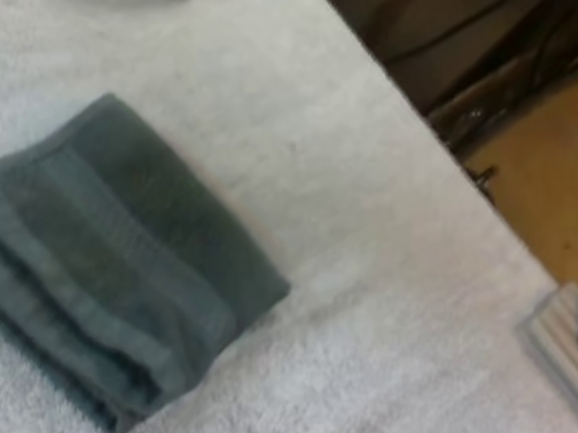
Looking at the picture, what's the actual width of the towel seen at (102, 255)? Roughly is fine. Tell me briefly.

About 16 centimetres across.

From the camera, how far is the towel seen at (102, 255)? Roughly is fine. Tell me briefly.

It's about 43 centimetres away.

